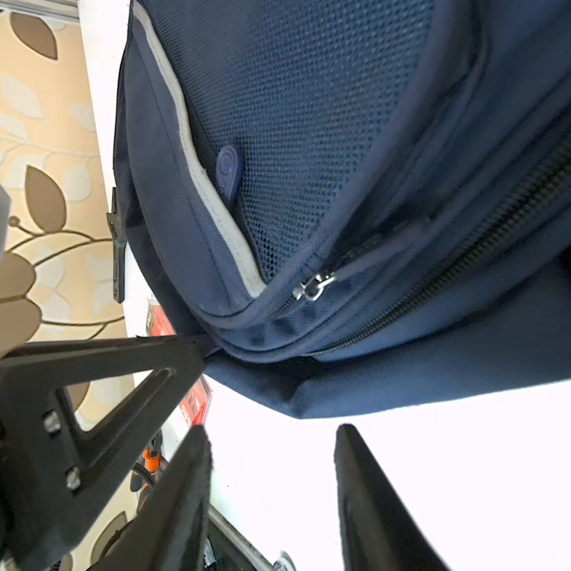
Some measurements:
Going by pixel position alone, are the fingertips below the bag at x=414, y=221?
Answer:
Yes.
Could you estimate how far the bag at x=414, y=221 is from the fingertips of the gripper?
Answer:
The bag is 2.7 inches away.
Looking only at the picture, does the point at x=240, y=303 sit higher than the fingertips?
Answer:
Yes.
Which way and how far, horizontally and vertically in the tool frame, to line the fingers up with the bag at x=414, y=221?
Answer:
The gripper should go 1.6 inches right and 1.8 inches up.
